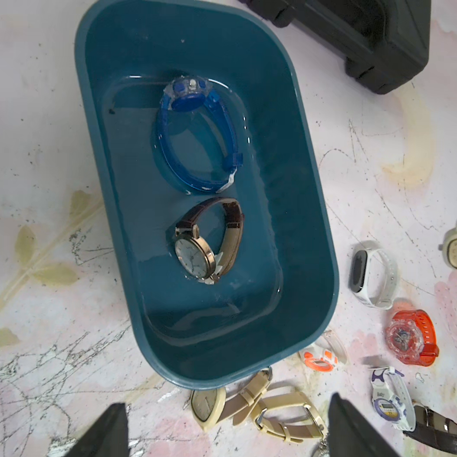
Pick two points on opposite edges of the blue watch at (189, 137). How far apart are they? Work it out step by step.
Real span ≈ 6.7 cm
Edges: (161, 148), (231, 122)
Span in pixels = √((231 − 161)² + (148 − 122)²) = 75 px
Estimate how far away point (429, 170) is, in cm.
42.1
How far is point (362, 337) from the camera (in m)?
0.34
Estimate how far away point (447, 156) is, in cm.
44.3
